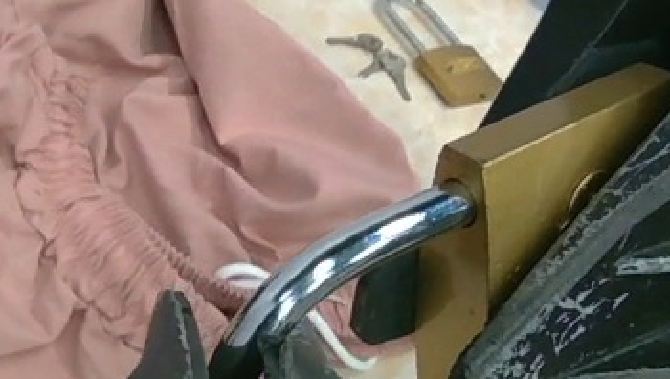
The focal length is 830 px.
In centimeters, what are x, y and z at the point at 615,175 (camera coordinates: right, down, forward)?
(4.5, -0.2, 13.9)

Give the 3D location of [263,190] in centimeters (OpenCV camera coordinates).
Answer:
(-3.7, 0.1, 42.0)

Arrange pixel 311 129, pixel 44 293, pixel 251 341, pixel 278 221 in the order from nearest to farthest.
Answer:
pixel 251 341 < pixel 44 293 < pixel 278 221 < pixel 311 129

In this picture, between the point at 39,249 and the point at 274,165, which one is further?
the point at 274,165

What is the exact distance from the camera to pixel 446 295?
14.5 centimetres

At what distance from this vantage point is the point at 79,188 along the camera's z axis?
1.175ft

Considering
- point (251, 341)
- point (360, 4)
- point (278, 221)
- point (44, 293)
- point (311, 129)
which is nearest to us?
point (251, 341)

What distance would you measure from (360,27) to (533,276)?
497 mm

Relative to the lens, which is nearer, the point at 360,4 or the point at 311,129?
the point at 311,129

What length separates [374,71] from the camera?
584 mm

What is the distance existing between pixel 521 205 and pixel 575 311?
0.067 ft

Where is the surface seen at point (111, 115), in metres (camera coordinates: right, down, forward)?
(-0.117, -0.038, 0.424)

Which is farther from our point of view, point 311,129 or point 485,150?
point 311,129

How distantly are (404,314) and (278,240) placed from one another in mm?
257

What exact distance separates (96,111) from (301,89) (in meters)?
0.11

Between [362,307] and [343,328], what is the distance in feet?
0.79

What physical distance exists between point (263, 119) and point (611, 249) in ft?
1.04

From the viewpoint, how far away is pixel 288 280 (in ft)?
0.40

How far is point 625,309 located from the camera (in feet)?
0.49

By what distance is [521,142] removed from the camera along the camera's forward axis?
0.13m

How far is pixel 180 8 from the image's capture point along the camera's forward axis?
44.8 cm

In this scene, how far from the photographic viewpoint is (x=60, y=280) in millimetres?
326

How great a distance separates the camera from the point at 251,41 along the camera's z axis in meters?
0.44
